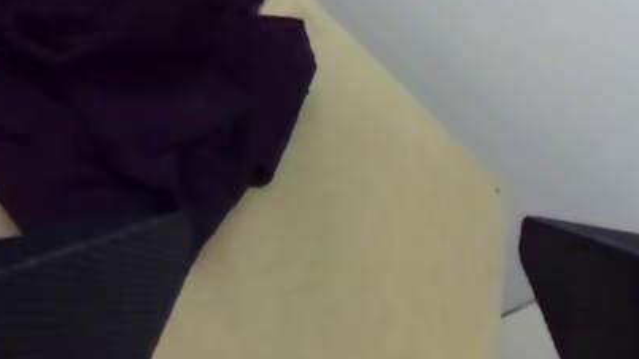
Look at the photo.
farther item, point (375, 358) vs point (488, 135): Point (488, 135)
distance between point (170, 226) and point (83, 239): 3 cm
more distant of point (83, 239) / point (301, 343): Point (301, 343)
depth of point (321, 323): 36 cm
lens-to-point (170, 226) distance: 10 cm
point (418, 247) camera distance: 46 cm
